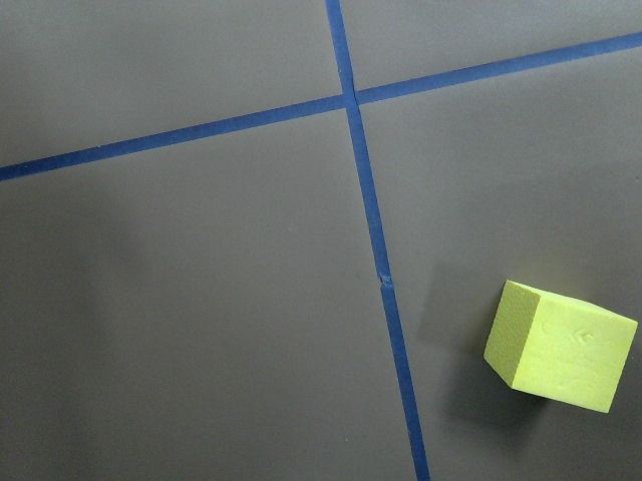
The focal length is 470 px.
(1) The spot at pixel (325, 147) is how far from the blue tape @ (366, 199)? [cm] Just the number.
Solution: 4.8
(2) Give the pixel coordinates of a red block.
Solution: not visible
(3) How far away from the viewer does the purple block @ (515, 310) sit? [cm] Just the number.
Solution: not in this picture
